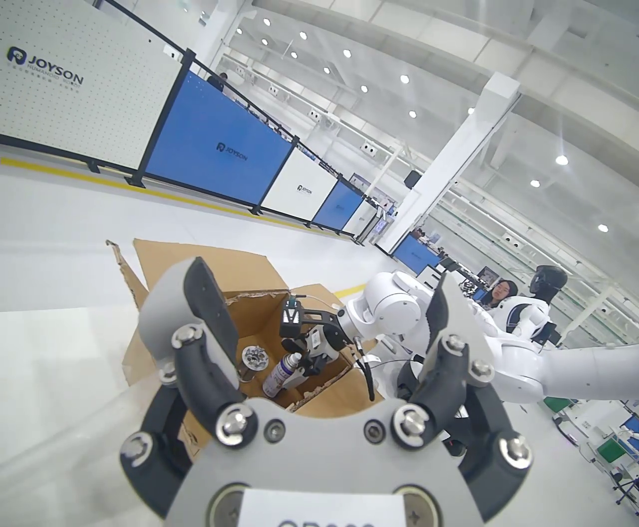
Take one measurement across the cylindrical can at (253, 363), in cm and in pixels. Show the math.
True span ~ 7.4 cm
Endpoints: (248, 381), (258, 346)
Span in the image = sqrt((258 - 248)**2 + (381 - 346)**2) = 36 px
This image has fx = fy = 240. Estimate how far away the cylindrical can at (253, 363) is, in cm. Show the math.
Distance from the camera = focal length * true span / span in the image = 240 * 7.4 / 36 = 49.3 cm
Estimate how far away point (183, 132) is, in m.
2.09
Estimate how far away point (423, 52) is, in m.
7.20
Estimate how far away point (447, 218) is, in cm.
947.7
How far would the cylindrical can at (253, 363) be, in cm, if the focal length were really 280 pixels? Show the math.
Distance from the camera = focal length * true span / span in the image = 280 * 7.4 / 36 = 57.6 cm
